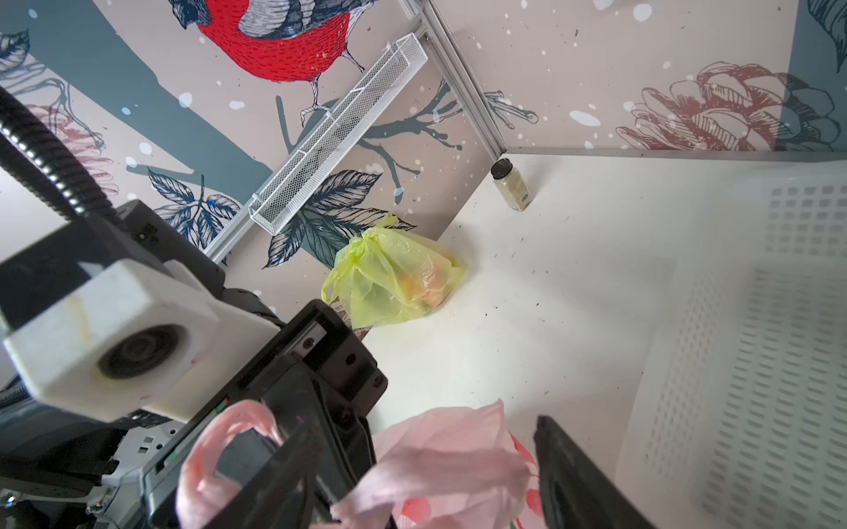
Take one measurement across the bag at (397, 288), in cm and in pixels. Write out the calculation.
Actual span ≈ 21.0 cm
Edges: (347, 245), (426, 313)
Apparent span = sqrt((426 - 347)^2 + (313 - 245)^2) = 104 px
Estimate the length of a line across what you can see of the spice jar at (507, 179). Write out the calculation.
Actual span ≈ 11.2 cm
Edges: (496, 161), (525, 207)
Apparent span = sqrt((525 - 496)^2 + (207 - 161)^2) = 54 px
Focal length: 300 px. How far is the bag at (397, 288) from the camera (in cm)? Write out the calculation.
Distance = focal length * actual span / apparent span = 300 * 21.0 / 104 = 60.6 cm
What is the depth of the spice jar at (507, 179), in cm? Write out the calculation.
Distance = focal length * actual span / apparent span = 300 * 11.2 / 54 = 62.2 cm
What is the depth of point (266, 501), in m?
0.06
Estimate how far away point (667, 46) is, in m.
0.43
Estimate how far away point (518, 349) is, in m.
0.48
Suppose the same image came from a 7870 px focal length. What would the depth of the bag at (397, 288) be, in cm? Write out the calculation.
Distance = focal length * actual span / apparent span = 7870 * 21.0 / 104 = 1589.1 cm
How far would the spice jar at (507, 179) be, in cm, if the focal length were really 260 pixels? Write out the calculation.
Distance = focal length * actual span / apparent span = 260 * 11.2 / 54 = 53.9 cm
